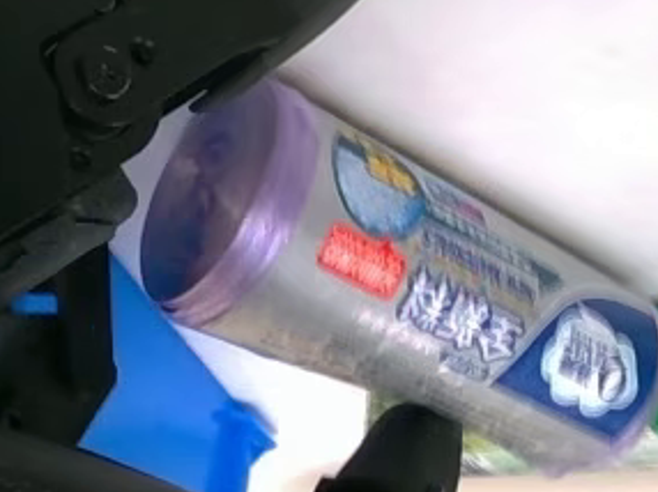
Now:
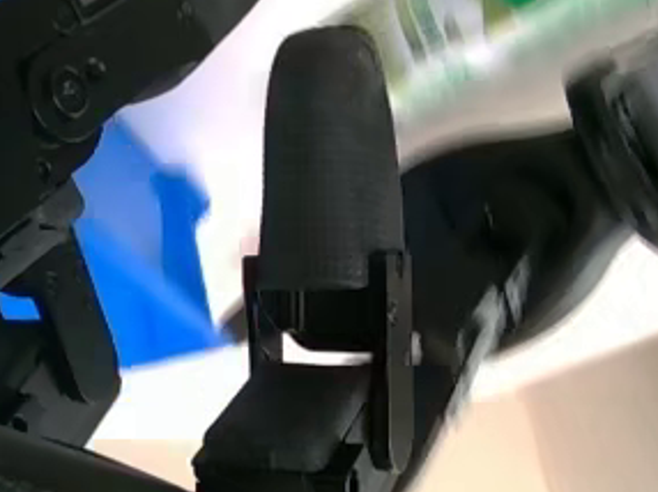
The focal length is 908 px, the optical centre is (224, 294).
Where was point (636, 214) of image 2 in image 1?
out of view
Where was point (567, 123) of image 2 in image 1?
out of view
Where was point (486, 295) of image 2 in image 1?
out of view
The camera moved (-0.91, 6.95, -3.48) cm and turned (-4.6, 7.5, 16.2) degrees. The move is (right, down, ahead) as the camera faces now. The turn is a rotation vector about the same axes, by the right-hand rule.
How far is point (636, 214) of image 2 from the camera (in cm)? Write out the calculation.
Match in image 1: out of view, so can't triangulate
Estimated depth ≈ 27.0 cm
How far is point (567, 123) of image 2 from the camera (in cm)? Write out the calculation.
Match in image 1: out of view, so can't triangulate
Estimated depth ≈ 28.9 cm
